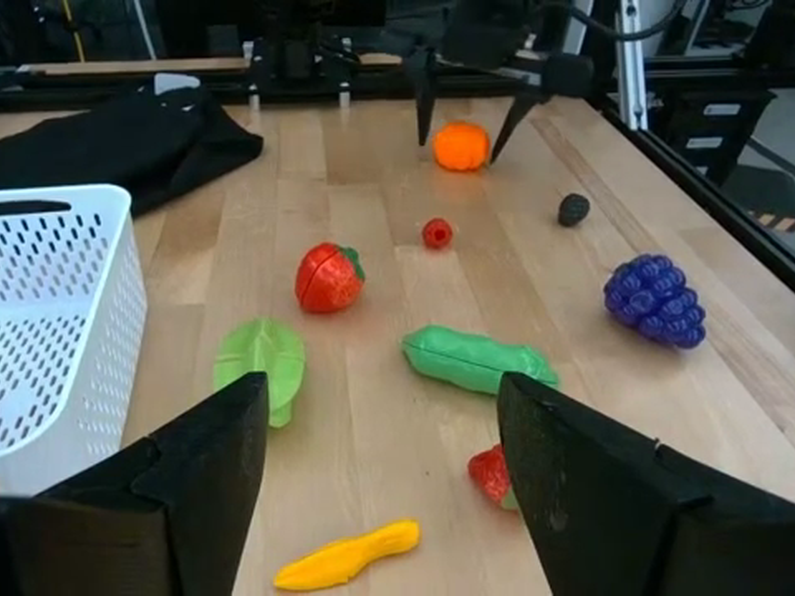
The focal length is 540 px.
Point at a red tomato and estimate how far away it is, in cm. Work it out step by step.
Pixel: (330, 275)
Edges: (329, 244), (329, 312)
Size in the image = 312 - 244 = 68 px
Real size: about 4.4 cm
Distance = focal length * real size / size in the image = 540 * 4.4 / 68 = 34.9 cm
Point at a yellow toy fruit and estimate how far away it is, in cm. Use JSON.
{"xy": [335, 563], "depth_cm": 23.2}
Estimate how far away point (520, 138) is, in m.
0.579
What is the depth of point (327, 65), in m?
0.664
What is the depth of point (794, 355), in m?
0.337
